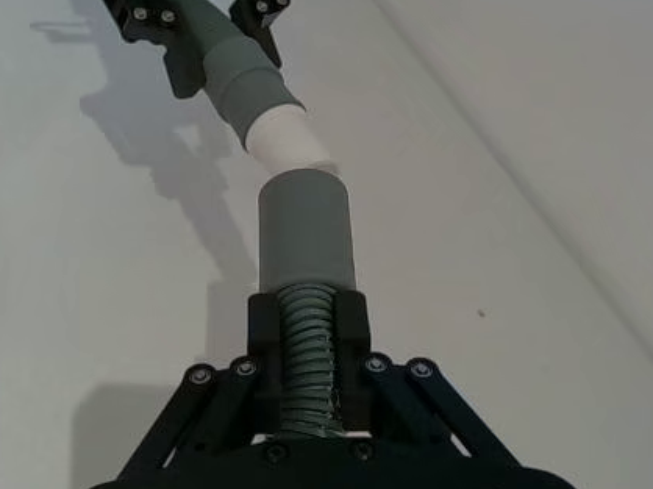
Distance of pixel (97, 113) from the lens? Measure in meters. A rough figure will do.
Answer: 0.38 m
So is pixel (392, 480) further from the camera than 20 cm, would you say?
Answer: no
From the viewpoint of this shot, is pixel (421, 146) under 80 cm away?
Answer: yes
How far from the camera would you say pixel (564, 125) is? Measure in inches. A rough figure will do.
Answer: 22 in
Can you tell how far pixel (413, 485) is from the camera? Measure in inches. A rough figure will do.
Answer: 4 in
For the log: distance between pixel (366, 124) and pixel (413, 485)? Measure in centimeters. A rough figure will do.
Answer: 41 cm
